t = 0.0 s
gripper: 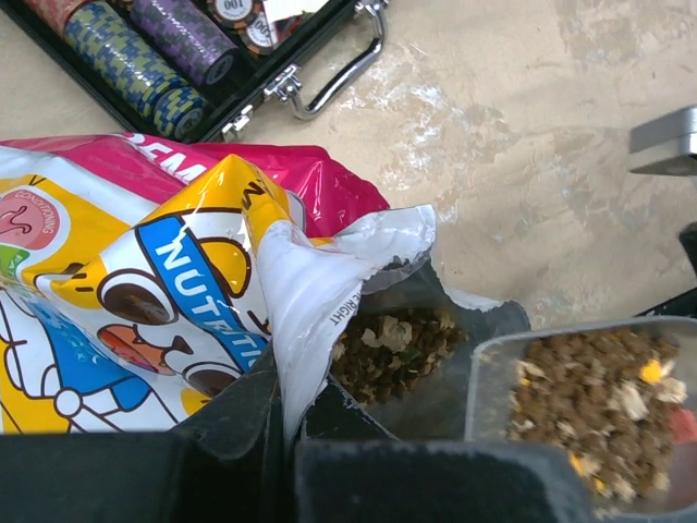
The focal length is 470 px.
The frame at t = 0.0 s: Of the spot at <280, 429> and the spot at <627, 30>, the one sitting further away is the spot at <627, 30>.
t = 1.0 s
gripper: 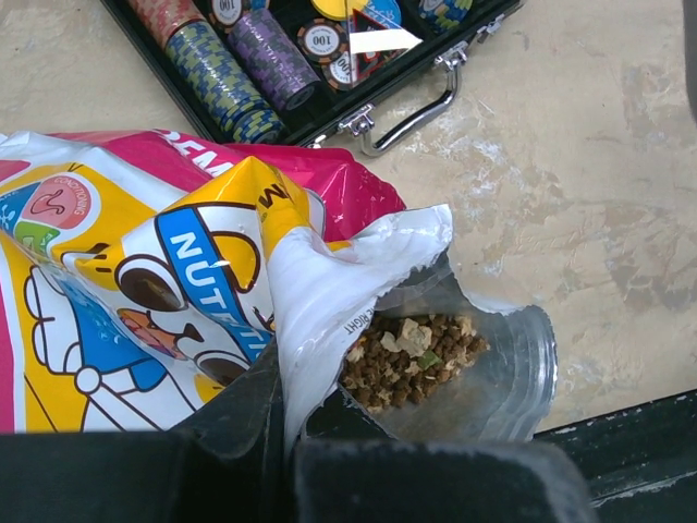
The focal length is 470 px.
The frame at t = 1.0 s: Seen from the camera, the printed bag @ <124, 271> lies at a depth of 13 cm.
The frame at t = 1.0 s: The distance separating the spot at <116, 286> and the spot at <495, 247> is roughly 33 cm.
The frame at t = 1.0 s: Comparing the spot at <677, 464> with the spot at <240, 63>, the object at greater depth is the spot at <677, 464>.
